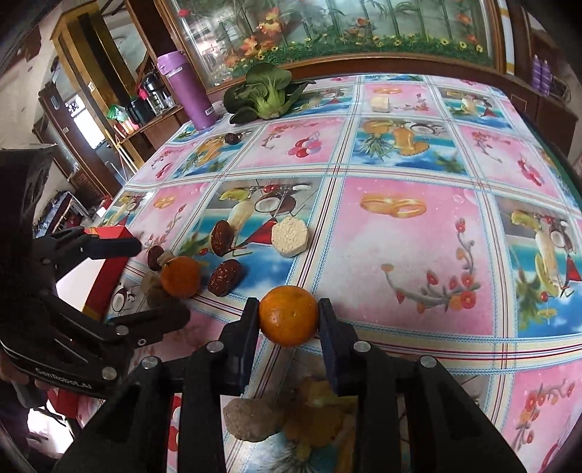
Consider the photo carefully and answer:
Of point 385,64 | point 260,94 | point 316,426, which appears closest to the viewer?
point 316,426

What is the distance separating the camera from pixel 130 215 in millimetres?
310

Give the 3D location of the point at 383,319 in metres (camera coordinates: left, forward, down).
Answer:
(-0.056, 0.118, 0.043)

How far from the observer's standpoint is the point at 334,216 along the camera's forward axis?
0.571ft

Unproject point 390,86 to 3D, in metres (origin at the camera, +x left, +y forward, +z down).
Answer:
(-0.190, 0.308, -0.298)

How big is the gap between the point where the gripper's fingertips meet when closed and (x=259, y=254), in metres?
0.059

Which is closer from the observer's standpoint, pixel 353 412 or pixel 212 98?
pixel 353 412

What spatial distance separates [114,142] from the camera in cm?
144.3

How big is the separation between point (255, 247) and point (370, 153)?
0.153 meters

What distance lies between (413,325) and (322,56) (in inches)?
50.36

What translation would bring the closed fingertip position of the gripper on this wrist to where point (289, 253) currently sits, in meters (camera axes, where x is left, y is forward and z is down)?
(0.000, 0.026, -0.032)

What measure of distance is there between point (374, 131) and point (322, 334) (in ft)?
0.807

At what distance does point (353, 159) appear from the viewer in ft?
0.690

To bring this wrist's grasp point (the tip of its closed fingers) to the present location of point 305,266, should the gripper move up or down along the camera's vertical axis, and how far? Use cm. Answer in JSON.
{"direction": "up", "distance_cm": 2.2}

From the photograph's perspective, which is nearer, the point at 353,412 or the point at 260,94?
the point at 353,412

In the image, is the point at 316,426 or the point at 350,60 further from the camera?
the point at 350,60

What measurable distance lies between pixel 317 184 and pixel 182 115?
1481 millimetres

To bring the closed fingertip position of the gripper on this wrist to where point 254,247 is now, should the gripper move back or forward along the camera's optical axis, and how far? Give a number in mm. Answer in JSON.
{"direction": "forward", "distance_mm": 51}

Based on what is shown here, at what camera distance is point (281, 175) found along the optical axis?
22.7cm

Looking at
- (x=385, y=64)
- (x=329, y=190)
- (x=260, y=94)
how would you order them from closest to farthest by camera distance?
(x=329, y=190) → (x=260, y=94) → (x=385, y=64)

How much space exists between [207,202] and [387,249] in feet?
0.640

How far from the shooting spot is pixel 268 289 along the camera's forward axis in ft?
0.504

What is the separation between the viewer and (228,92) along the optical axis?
0.297 m

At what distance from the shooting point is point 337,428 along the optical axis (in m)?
0.088

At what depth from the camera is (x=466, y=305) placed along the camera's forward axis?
0.336ft

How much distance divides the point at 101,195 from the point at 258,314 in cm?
419.8

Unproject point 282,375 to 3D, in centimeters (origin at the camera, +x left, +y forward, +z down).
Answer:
(0.4, 11.5, 7.5)
